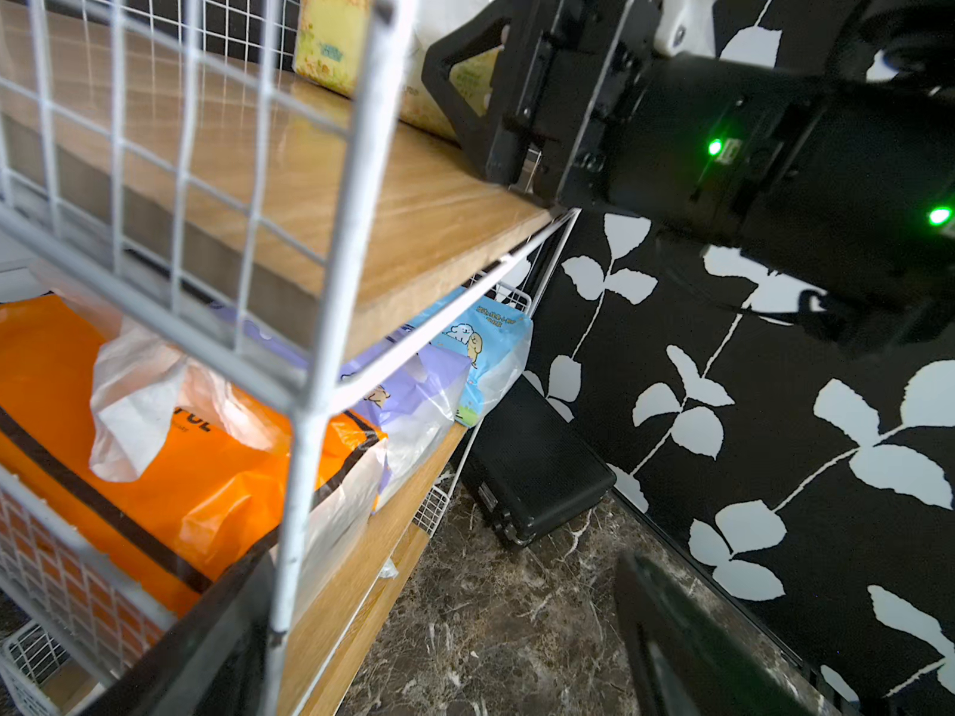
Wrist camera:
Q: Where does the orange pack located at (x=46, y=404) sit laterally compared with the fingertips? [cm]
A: 12.9 centimeters to the left.
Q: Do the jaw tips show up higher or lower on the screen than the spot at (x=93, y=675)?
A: Higher.
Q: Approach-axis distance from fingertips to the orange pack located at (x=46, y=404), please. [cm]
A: 4.4 centimeters.
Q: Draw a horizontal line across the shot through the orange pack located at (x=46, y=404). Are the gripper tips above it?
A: No.
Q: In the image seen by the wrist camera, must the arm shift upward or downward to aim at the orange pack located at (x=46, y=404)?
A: Up.
